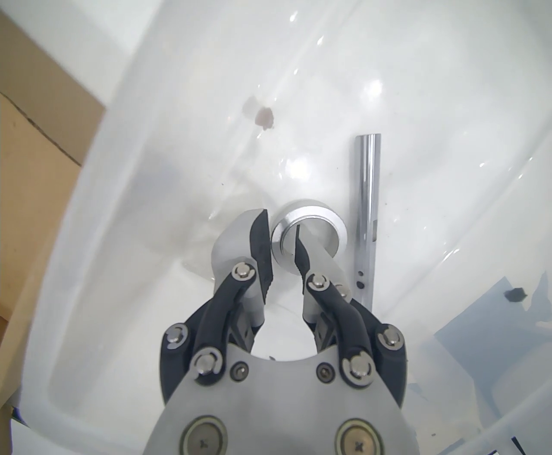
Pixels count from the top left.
> depth from camera for the spot at pixel (225, 258)
(in centimeters)
10.4
> How much is the distance from the spot at pixel (225, 258) to the spot at pixel (423, 104)? (in centimeters)
15.9
> In this image, which is closer: the spot at pixel (423, 104) or the spot at pixel (252, 322)?
spot at pixel (252, 322)
> What distance separates the spot at pixel (188, 104) from the camera? (in centimeters)
13.2
> If I'm looking through this camera, how far away is the spot at pixel (133, 57)? (in centimeters)
12.6
> how far away is the spot at pixel (321, 88) from the camera in this shot
(in centimeters)
12.7
